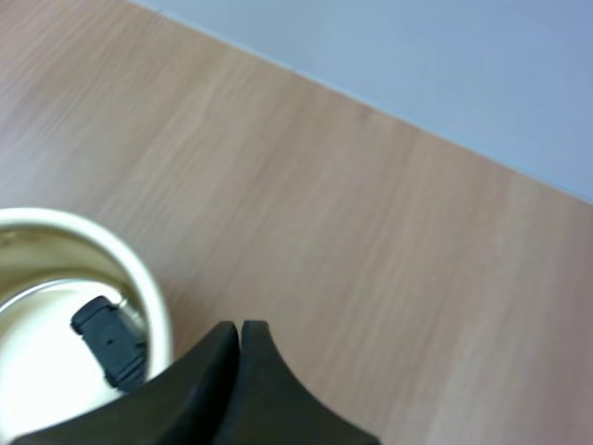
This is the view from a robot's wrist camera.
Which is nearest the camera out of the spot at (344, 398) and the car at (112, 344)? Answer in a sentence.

Looking at the spot at (344, 398) and the car at (112, 344), the camera sits closer to the car at (112, 344).

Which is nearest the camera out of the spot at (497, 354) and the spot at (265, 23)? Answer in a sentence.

Looking at the spot at (497, 354) and the spot at (265, 23), the camera sits closer to the spot at (497, 354).

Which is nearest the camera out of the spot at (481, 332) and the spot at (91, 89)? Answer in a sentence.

Looking at the spot at (481, 332) and the spot at (91, 89), the camera sits closer to the spot at (481, 332).

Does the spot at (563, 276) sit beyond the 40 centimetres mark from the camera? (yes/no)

no

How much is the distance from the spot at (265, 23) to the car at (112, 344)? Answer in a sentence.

The spot at (265, 23) and the car at (112, 344) are 26.2 centimetres apart.

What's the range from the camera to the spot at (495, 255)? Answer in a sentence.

Along the camera's viewing axis, the spot at (495, 255) is 29.9 centimetres out.

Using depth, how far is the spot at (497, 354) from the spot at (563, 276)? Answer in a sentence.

In the real scene, the spot at (497, 354) and the spot at (563, 276) are separated by 8.2 centimetres, point to point.

